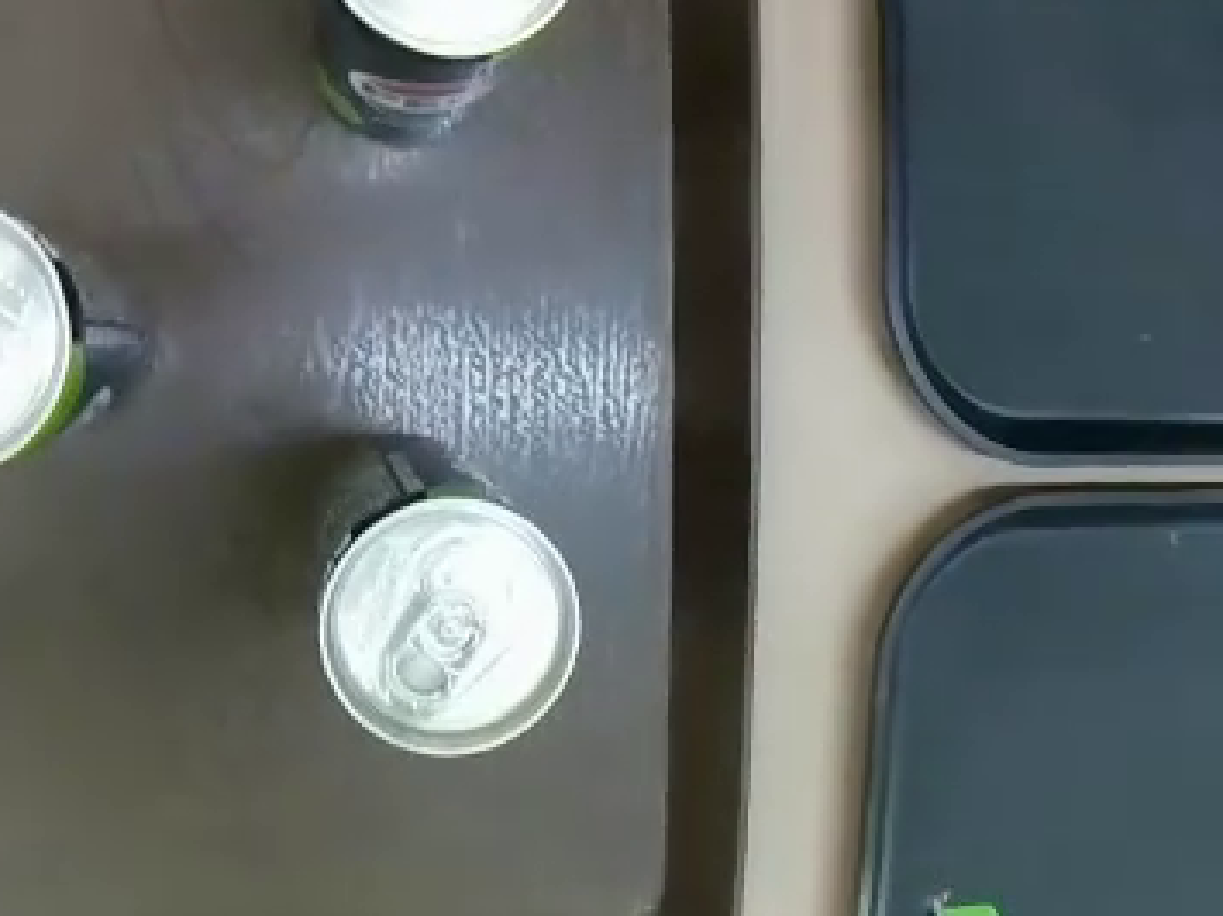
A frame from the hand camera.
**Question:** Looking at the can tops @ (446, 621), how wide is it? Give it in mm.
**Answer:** 52 mm or so.

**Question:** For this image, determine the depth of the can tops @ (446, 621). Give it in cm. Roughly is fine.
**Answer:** It's 24 cm away.

